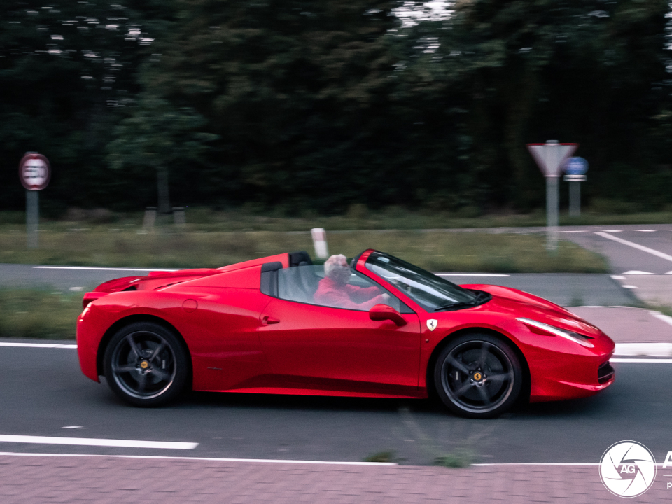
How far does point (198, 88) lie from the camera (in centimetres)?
2712

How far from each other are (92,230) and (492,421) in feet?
63.0

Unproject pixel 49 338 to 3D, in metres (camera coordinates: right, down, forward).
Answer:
(-3.03, 0.91, 8.37)

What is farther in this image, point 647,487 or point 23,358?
point 23,358

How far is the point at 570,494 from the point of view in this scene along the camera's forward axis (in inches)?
148

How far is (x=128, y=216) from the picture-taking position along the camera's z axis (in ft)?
95.3

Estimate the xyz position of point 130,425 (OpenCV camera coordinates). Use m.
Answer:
(-1.42, 1.21, 5.46)

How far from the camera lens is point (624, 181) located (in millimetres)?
27531

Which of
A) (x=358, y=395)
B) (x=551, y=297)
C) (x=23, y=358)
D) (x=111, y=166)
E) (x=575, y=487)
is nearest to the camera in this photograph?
(x=575, y=487)

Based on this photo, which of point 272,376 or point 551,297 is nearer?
point 272,376

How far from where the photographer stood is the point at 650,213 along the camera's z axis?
25.8 meters

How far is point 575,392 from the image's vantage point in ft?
17.4

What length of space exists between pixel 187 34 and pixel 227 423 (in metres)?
24.2

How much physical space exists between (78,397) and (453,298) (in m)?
3.05

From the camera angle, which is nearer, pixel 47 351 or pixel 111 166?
pixel 47 351

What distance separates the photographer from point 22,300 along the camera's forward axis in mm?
9834

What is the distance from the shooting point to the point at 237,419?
18.3 feet

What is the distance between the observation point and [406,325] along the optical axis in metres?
5.46

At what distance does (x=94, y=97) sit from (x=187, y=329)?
27.2m

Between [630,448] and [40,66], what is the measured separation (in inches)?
1119

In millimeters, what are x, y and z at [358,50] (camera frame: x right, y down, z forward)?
(811, -7157, 27584)

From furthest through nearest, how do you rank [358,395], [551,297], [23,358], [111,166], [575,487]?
[111,166], [551,297], [23,358], [358,395], [575,487]

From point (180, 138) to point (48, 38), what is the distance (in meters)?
6.75
